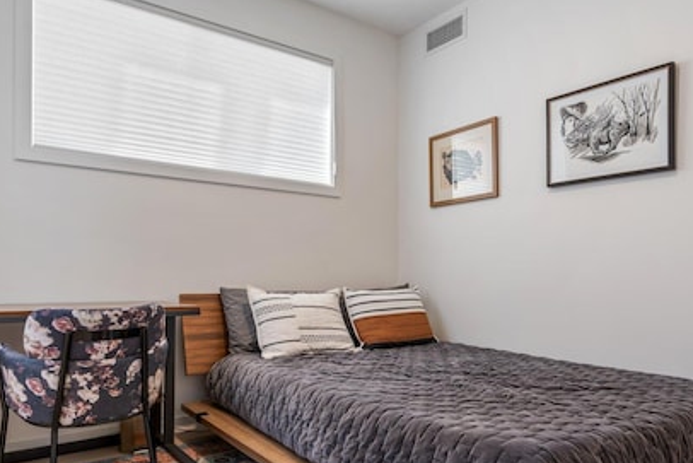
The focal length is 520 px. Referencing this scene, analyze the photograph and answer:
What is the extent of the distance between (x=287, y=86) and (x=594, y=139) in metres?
1.93

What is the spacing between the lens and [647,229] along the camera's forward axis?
248cm

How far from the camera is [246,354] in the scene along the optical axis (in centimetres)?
277

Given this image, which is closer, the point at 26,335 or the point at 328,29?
the point at 26,335

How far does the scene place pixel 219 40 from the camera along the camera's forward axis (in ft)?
10.6

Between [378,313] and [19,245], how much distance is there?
1933 millimetres

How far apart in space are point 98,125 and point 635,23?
2.79 meters

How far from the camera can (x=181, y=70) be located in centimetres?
308

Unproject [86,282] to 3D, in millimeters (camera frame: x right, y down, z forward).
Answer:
(-1345, 270, 2648)

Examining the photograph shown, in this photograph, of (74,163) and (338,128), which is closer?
(74,163)

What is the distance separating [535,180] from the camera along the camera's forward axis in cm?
300

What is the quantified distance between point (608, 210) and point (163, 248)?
2390mm

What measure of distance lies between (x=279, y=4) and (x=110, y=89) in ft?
4.16

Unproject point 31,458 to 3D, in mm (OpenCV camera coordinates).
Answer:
(-1544, 1117, 2461)

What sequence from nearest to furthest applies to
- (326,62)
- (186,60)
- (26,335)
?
(26,335), (186,60), (326,62)

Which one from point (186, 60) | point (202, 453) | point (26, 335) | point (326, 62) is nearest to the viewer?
point (26, 335)

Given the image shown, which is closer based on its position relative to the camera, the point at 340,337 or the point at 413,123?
the point at 340,337

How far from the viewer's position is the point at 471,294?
10.9 feet

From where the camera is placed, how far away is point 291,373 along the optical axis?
2252mm

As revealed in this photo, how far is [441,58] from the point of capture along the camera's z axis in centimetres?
367

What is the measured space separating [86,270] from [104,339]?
908 millimetres

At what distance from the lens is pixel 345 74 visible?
376cm

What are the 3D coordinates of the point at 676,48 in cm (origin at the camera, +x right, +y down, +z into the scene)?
(152, -83, 243)
